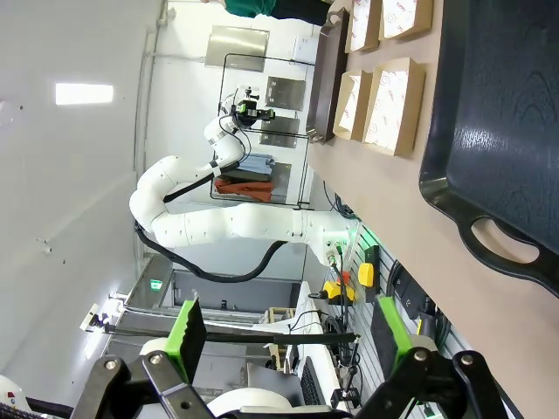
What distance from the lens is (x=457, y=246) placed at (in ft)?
1.013

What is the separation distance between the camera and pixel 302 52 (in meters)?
4.298

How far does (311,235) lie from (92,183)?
2874 millimetres

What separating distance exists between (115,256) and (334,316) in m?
3.539

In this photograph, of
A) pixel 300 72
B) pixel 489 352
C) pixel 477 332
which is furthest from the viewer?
pixel 300 72

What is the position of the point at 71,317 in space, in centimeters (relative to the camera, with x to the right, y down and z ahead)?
(-204.5, 98.6, 252.5)

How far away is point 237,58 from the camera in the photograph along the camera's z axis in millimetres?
4249

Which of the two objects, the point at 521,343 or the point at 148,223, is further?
the point at 148,223

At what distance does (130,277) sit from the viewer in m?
4.270

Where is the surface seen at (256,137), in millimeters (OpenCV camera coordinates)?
(-346, -1161, 4544)

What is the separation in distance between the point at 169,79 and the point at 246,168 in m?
1.797

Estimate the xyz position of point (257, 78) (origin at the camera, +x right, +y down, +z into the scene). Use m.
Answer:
(-0.333, -2.018, 4.344)

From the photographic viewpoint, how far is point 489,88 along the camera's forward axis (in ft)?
0.821

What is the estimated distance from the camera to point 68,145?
2371 mm

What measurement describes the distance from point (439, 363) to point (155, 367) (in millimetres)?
101

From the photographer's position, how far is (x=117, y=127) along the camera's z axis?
11.133ft

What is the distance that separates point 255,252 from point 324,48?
151.47 inches

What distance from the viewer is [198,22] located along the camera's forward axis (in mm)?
4062

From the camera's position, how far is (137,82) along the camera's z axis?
3.771m

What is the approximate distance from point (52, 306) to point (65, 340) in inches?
16.72

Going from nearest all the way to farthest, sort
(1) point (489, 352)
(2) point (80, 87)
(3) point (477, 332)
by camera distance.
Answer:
(1) point (489, 352), (3) point (477, 332), (2) point (80, 87)

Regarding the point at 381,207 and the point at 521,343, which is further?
the point at 381,207

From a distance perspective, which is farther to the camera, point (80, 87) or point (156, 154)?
point (156, 154)
